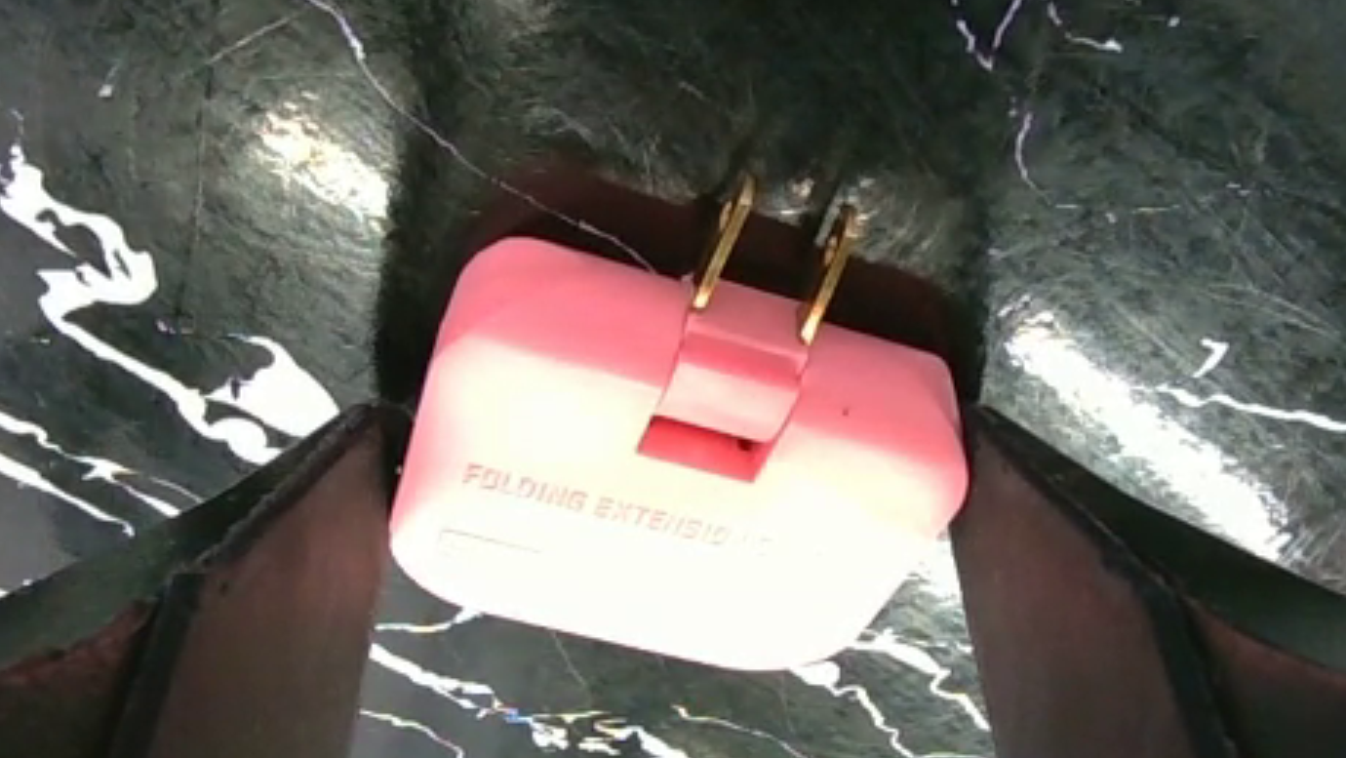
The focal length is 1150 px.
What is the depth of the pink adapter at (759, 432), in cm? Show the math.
True size ≈ 6.1 cm
Edge pixels: (436, 354), (962, 481)
Size in pixels = √((962 - 436)² + (481 - 354)²) = 541 px
Depth = focal length × true size / size in pixels = 1150 × 6.1 / 541 = 13.0 cm
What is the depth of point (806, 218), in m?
0.131
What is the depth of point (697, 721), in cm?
20.4
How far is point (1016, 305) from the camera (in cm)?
13.8
